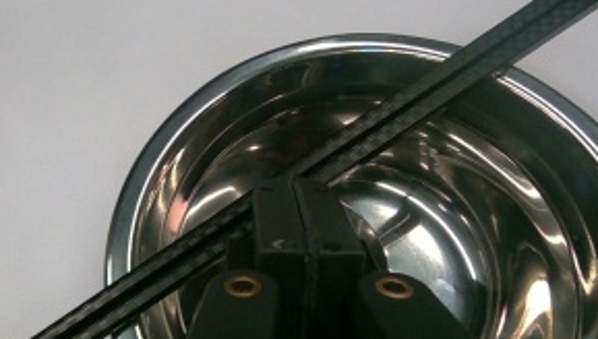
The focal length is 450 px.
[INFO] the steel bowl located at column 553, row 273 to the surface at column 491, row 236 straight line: 2 centimeters.
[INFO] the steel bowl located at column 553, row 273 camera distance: 13 centimeters.
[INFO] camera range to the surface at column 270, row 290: 7 centimeters.
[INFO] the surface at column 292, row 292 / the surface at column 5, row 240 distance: 15 centimeters.
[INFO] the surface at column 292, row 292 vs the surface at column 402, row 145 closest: The surface at column 292, row 292.
